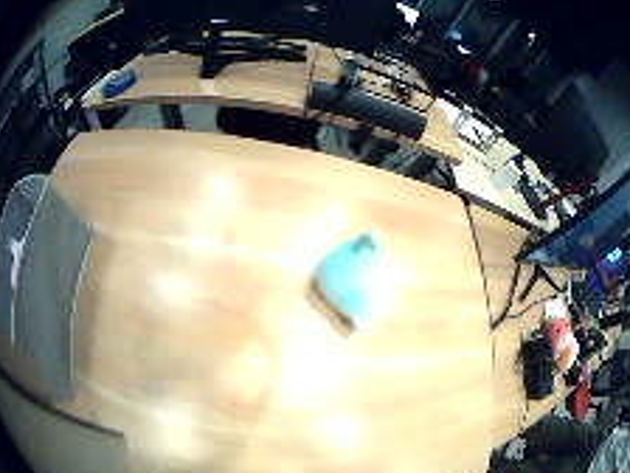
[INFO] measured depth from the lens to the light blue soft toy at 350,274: 27.0 centimetres
